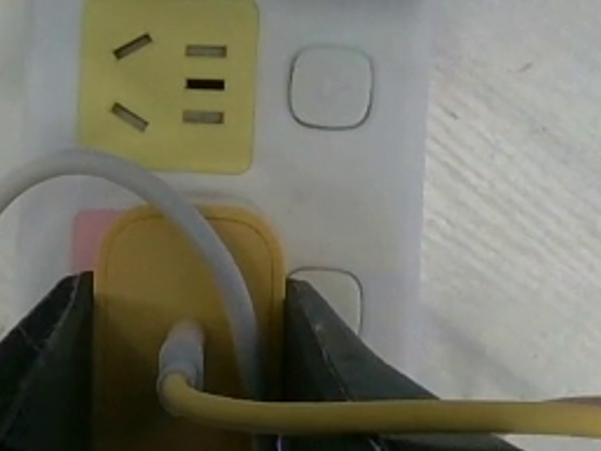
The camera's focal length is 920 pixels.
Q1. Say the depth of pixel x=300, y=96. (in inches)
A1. 6.8 in.

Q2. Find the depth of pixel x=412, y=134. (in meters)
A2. 0.177 m.

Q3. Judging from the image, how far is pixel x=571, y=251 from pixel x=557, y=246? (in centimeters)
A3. 0.3 cm.

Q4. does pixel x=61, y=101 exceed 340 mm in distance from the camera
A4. No.

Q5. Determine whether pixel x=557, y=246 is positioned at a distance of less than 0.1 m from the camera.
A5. No.

